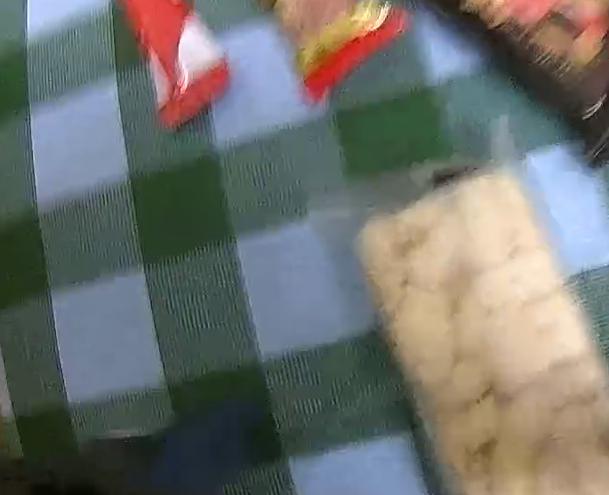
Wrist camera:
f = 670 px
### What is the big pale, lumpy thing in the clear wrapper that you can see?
A puffed snack bar, it seems

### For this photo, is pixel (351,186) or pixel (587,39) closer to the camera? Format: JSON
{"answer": "pixel (587,39)"}

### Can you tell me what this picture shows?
It shows several packaged items, apparently snacks, on a green, white and blue-tinged checked cloth.

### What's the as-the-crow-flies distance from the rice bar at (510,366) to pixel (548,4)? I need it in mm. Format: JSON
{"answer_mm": 87}

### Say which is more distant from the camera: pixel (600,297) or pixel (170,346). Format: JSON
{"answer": "pixel (170,346)"}

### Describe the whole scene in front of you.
I'm looking down at a checked cloth in greens and pale blue, and the view is somewhat blurred. A pale, lumpy block in clear plastic lies at the right, with the ends of two packets with red on them at the top. A dark-edged package with a colourful print is in the upper right corner, and something dark shows along the bottom left.

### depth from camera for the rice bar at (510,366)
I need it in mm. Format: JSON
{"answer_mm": 126}

